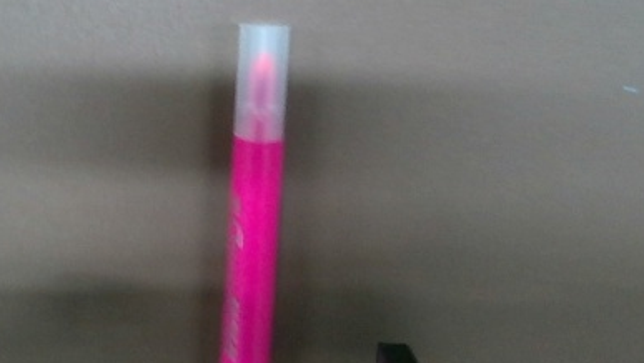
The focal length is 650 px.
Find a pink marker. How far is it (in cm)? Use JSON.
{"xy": [253, 248], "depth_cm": 20.3}
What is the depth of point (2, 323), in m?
0.214
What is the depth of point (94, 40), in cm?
19.9
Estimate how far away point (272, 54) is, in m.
0.200
